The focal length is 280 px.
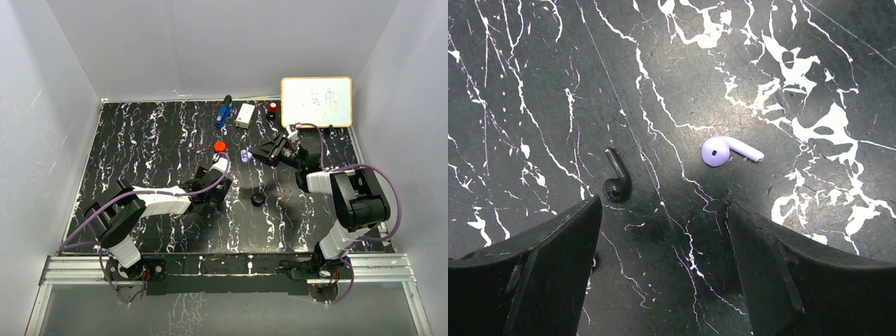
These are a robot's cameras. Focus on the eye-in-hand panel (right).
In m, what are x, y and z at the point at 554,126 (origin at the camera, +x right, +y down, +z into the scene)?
(-0.071, -0.027, 0.172)

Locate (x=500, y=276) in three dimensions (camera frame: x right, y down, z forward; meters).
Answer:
(-0.037, 0.024, 0.061)

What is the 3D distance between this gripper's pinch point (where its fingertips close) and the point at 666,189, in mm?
14

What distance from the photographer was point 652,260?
164 mm

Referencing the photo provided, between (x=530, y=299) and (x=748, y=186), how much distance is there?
11.7 centimetres

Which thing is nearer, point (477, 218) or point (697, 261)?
point (697, 261)

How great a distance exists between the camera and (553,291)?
88mm

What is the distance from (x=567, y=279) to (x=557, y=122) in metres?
0.105

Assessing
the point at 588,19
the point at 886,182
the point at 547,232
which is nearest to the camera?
the point at 547,232

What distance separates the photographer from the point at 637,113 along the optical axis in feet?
0.532

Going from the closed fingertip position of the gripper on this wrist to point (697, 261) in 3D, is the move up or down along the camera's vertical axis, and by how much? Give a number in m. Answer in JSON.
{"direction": "down", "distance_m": 0.034}

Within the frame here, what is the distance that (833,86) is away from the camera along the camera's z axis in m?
0.143

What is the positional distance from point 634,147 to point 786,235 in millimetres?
99

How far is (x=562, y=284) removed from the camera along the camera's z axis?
0.316ft

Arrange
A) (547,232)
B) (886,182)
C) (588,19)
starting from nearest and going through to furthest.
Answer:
(547,232), (886,182), (588,19)

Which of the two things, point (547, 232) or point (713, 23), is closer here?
point (547, 232)

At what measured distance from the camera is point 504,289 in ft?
0.205

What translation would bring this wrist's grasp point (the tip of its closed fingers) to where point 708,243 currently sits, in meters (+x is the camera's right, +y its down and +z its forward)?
(0.025, 0.023, 0.009)

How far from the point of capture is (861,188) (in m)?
0.143

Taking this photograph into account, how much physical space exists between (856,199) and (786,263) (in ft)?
0.312

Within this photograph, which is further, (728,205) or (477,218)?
(477,218)

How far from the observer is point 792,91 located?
0.482ft

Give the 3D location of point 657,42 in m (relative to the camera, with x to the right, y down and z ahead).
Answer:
(-0.005, -0.074, 0.159)

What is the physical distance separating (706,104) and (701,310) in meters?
0.119

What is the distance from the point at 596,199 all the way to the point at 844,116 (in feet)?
0.451

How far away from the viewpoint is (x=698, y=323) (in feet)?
0.526

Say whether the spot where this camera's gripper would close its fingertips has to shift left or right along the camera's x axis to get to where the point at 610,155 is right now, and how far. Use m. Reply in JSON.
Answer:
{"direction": "left", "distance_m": 0.031}
